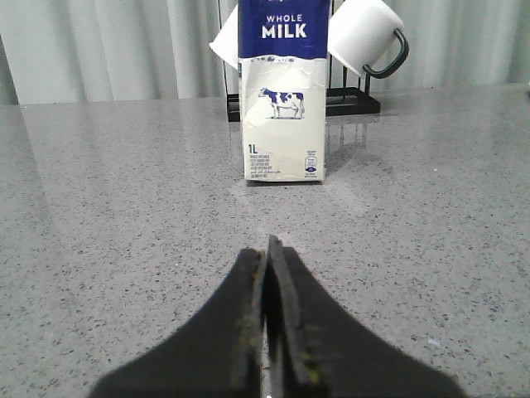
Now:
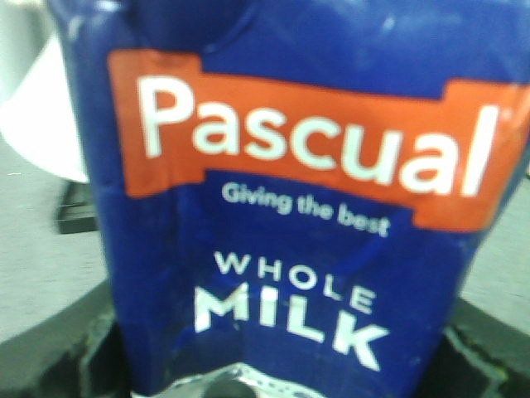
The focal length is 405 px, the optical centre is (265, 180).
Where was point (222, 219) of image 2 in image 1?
out of view
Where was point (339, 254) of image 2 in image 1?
out of view
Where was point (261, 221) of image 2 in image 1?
out of view
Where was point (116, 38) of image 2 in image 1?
out of view
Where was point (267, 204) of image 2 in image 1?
out of view
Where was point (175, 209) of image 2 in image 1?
out of view
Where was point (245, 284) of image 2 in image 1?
out of view
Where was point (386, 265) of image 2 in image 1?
out of view
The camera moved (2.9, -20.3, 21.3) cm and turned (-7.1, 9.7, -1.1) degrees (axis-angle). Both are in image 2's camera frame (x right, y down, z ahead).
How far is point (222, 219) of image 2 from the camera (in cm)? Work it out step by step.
Same point in image 1: out of view, so can't triangulate
Depth by eye ≈ 6.3 cm
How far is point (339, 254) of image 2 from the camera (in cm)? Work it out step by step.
Same point in image 1: out of view, so can't triangulate
Depth by eye ≈ 6.3 cm
